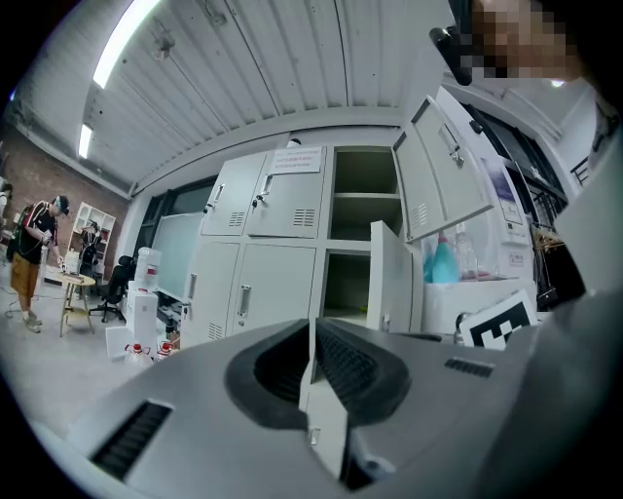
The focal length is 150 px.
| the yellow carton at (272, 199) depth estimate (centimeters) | Can't see any yellow carton. |
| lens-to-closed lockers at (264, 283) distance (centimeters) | 45.8 |
